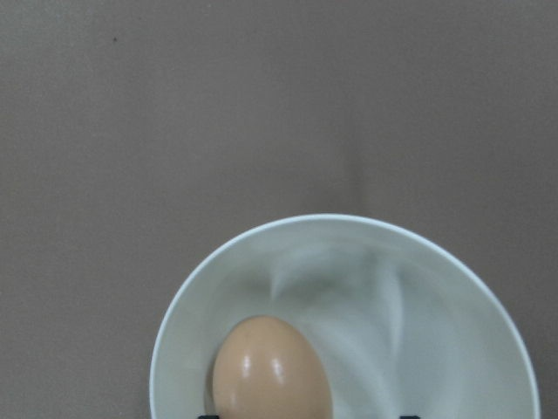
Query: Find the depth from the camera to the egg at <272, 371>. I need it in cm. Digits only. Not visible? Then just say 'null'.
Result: 14.8
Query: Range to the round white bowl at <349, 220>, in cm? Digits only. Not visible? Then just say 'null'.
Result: 15.5
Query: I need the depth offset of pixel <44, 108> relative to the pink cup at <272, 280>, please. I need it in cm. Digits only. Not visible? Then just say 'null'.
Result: null
